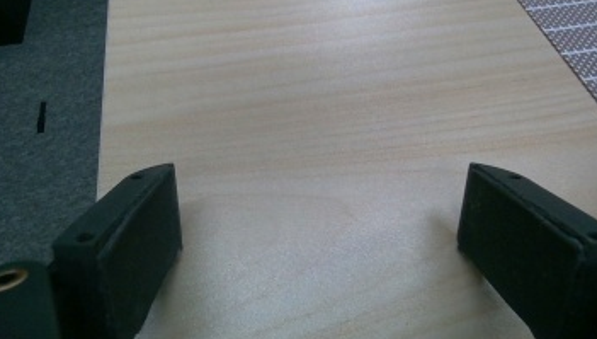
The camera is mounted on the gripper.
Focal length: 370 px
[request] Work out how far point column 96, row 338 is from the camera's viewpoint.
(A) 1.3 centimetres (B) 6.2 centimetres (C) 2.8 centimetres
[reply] B
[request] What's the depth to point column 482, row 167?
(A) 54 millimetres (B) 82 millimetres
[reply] B
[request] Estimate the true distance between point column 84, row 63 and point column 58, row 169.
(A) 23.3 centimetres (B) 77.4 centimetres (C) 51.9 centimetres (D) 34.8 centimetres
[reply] D
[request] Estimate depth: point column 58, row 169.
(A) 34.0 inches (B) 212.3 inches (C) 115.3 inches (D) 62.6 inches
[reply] A
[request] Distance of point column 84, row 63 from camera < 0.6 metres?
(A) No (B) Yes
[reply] A
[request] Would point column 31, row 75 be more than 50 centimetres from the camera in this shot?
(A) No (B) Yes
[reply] B
